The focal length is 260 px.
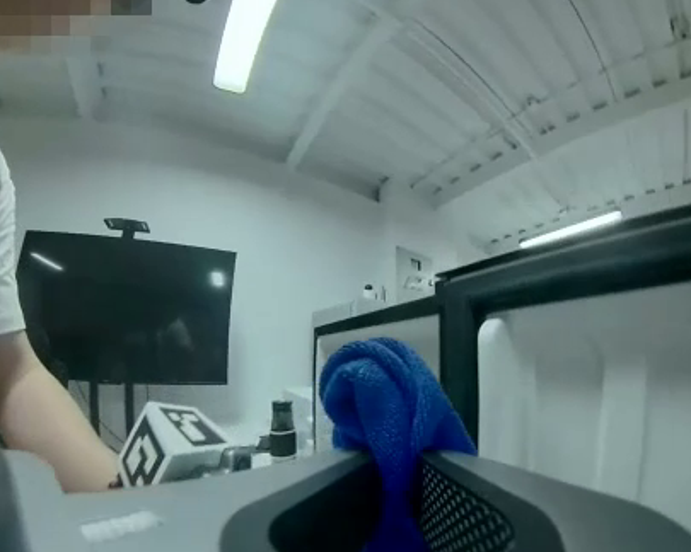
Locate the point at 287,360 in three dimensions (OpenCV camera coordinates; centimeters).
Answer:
(-43.8, 60.2, 183.2)

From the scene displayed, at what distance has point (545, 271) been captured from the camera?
0.367 ft

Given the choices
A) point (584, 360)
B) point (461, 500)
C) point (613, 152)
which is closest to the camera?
point (461, 500)

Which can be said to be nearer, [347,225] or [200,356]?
[200,356]

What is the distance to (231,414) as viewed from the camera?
154.8 cm

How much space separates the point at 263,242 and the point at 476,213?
2515 mm

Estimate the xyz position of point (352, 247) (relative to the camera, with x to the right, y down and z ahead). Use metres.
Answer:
(0.058, -0.255, 2.360)

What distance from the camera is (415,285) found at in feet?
7.746

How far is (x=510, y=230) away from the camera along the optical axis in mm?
3241

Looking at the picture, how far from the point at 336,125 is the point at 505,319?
230.0 cm

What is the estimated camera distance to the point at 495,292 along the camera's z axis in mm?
136

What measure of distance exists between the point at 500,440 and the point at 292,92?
7.326 ft

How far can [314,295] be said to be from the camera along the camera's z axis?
6.801ft

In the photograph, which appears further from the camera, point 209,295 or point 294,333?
point 294,333

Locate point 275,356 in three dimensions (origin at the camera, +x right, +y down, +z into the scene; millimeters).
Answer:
(-515, 565, 1802)

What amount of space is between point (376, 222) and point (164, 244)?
182.8 centimetres

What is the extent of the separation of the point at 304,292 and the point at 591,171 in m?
2.961

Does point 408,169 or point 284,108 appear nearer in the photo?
point 284,108

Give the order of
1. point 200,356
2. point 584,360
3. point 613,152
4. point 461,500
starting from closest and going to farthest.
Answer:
point 461,500 → point 584,360 → point 200,356 → point 613,152

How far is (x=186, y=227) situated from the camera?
1779 millimetres

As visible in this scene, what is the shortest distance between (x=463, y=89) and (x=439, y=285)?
80.55 inches

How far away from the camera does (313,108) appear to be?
74.10 inches

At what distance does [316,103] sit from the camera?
183.4 cm
